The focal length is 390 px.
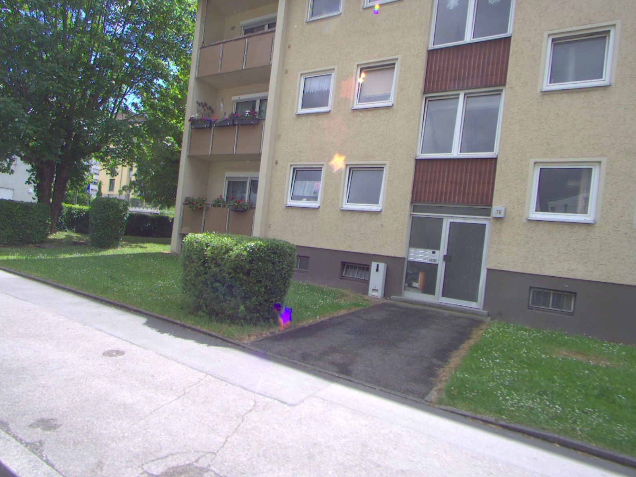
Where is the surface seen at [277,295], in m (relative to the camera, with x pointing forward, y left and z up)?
(5.82, 0.61, -0.82)

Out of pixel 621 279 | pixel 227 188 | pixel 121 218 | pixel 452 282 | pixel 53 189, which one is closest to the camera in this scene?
pixel 621 279

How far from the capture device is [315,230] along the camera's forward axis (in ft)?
38.1

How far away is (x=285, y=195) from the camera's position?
1222cm

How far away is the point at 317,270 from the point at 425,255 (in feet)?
10.1

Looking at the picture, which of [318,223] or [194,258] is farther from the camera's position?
[318,223]

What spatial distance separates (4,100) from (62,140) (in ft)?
9.60

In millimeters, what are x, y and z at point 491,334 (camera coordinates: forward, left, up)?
(6977, -3023, -1615)

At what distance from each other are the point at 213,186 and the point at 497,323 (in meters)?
10.9

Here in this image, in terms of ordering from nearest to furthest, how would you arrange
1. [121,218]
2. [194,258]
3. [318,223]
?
[194,258] < [318,223] < [121,218]

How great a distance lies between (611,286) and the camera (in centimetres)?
825

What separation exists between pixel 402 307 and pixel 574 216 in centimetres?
405

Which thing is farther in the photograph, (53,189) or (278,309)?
(53,189)

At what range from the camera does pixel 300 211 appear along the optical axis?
39.0 feet

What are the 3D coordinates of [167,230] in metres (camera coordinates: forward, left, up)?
(26.40, 10.37, 0.54)

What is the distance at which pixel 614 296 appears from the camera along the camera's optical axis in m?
8.19

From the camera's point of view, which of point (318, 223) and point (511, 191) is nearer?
point (511, 191)

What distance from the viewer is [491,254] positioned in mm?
9330

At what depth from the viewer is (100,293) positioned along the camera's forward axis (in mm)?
6631

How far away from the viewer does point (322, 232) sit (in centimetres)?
1148

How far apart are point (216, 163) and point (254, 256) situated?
10.5m

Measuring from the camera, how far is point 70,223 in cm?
2021

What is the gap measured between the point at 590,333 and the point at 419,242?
397 centimetres
